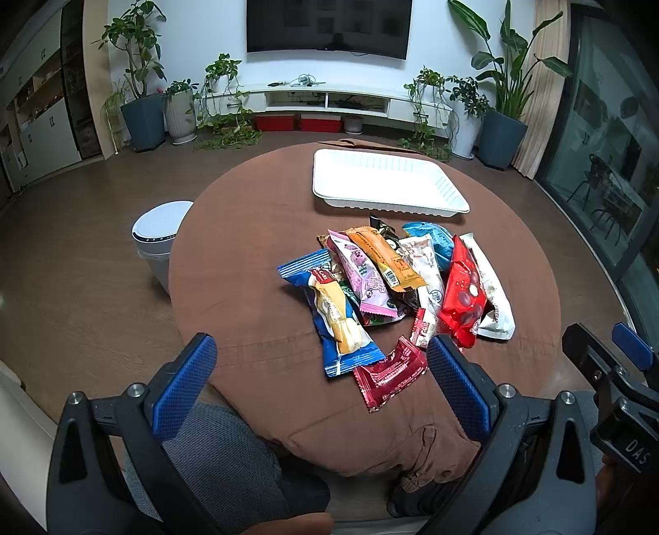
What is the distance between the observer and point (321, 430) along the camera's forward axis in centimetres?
19.2

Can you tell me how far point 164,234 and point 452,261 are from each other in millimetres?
721

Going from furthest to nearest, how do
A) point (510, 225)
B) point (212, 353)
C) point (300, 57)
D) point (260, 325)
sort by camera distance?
point (300, 57) → point (510, 225) → point (260, 325) → point (212, 353)

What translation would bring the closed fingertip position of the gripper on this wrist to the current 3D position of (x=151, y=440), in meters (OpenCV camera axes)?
(-0.042, 0.010, -0.089)

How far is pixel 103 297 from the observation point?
2.792ft

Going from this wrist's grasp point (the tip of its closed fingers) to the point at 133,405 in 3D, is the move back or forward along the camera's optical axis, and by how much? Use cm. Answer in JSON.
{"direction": "back", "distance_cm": 8.0}

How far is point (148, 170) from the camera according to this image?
5.229ft

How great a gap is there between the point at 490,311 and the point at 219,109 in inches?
88.38

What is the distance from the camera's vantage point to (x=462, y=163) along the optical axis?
6.408 ft

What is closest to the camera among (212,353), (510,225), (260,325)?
(212,353)

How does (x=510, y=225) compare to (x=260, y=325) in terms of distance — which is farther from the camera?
(x=510, y=225)

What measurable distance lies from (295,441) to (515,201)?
2.262 metres

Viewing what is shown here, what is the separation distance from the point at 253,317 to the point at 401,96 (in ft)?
7.123

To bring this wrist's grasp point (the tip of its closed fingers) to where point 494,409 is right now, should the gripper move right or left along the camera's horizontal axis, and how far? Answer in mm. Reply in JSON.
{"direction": "right", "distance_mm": 51}

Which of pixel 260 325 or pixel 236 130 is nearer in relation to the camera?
pixel 260 325

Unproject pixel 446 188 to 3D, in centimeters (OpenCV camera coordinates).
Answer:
(26.9, -16.1, 48.6)

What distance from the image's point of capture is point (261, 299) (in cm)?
30.2

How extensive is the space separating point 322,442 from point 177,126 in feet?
7.934

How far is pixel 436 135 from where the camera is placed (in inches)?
78.41

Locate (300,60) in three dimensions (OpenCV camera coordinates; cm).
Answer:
(-17.6, -174.4, 167.7)

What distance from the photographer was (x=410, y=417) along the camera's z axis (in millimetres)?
192

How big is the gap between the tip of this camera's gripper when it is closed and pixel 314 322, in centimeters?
14.5

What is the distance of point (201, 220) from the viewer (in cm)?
41.1

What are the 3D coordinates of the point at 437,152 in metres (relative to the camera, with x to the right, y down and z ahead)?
(1.000, -0.963, 1.890)

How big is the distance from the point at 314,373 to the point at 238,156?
1.796m

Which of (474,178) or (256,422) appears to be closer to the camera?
(256,422)

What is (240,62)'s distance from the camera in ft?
5.277
